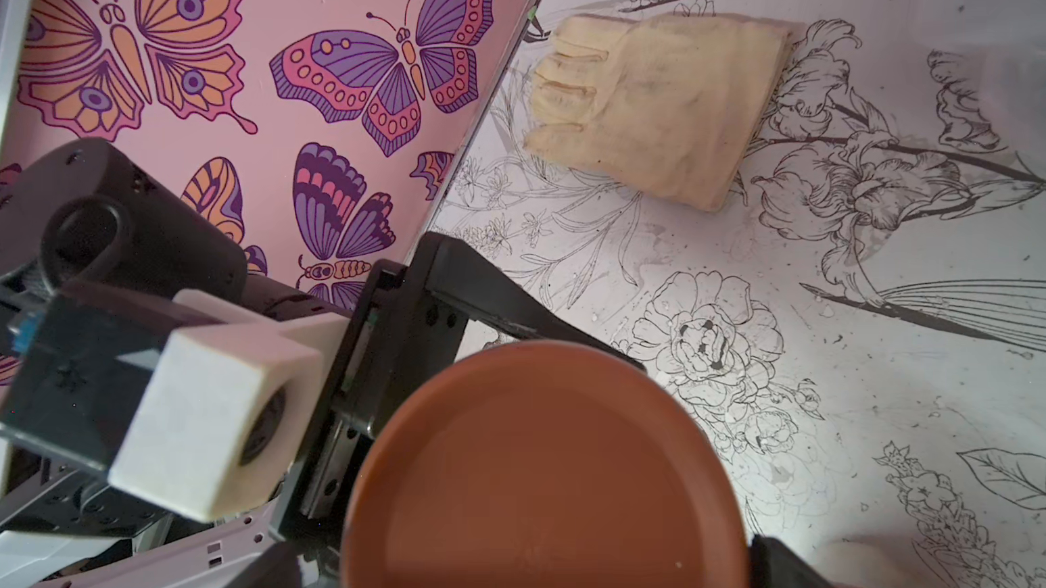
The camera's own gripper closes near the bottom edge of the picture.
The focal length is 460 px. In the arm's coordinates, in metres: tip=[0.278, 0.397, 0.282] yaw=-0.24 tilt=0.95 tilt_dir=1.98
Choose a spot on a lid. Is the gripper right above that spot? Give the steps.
Lid: at (543, 536)
Where the gripper would land: (524, 569)
Offset right in the image ≈ 0.009 m
Offset up in the image ≈ 0.007 m
Image right, in the arm's axes = (cos(yaw), sin(yaw)) = (cos(-0.24), sin(-0.24)) = (0.971, -0.238)
Image up, in the arm's axes = (-sin(yaw), cos(yaw)) = (0.238, 0.971)
Move = offset right × image right + offset up × image up = 0.009 × (0.971, -0.238) + 0.007 × (0.238, 0.971) = (0.010, 0.005) m
Target = tip + move = (0.278, 0.397) + (0.010, 0.005) = (0.288, 0.402) m
Distance to move = √(0.010² + 0.005²) = 0.011 m
Lined up (within 0.02 m)? 0.011 < 0.02, so yes
